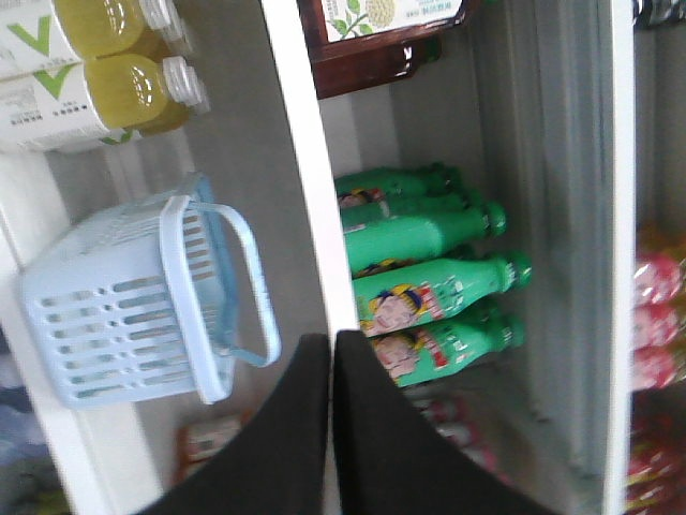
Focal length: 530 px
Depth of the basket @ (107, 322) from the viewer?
Roughly 47.7 centimeters.
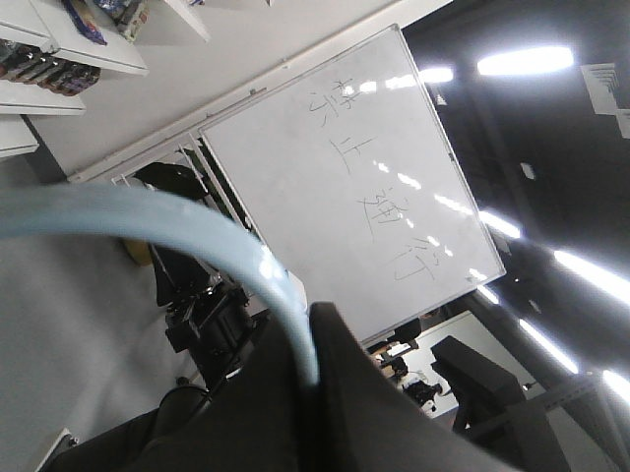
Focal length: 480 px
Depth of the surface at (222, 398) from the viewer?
Roughly 7.7 centimeters.
